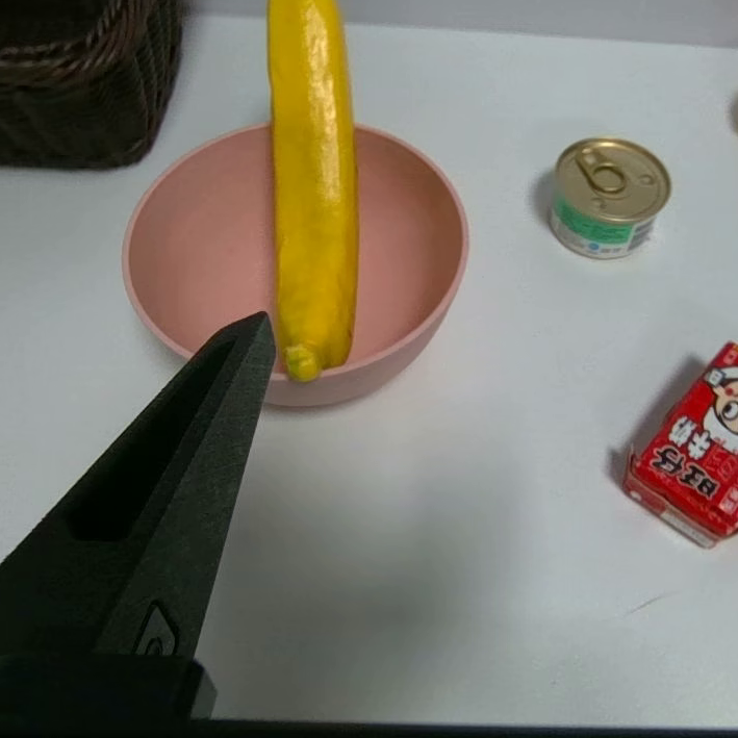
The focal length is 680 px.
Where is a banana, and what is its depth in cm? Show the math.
Position in the image: (312, 186)
Opposite edges: (273, 186), (357, 183)
Size in pixels = sqrt((357 - 273)**2 + (186 - 183)**2) = 84 px
Physical size ~ 3.8 cm
Depth = focal length * physical size / size in pixels = 680 * 3.8 / 84 = 30.8 cm
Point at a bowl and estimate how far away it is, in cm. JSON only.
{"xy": [195, 239], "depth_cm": 35.1}
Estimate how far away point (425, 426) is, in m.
0.340
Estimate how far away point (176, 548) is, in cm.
7.9
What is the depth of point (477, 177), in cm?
43.7
